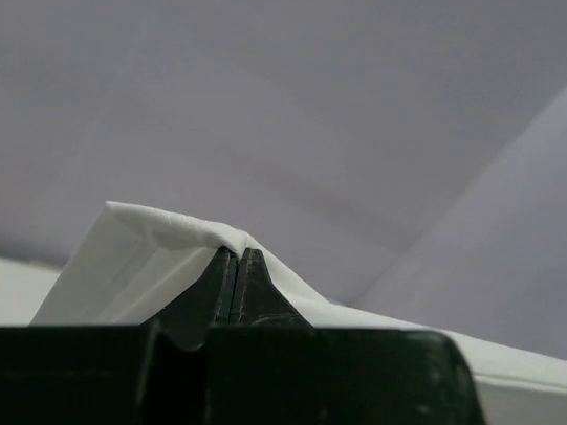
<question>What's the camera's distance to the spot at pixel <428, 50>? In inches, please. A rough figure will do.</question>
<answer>Around 30 inches.</answer>
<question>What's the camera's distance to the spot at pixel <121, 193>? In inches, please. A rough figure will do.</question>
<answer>Around 29 inches.</answer>
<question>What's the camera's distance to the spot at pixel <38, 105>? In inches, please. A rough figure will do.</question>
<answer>Around 24 inches.</answer>
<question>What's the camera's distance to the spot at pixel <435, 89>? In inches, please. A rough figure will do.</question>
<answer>Around 32 inches.</answer>
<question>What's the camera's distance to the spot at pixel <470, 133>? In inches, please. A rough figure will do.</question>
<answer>Around 36 inches.</answer>
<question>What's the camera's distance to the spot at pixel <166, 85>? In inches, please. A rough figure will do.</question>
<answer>Around 25 inches.</answer>
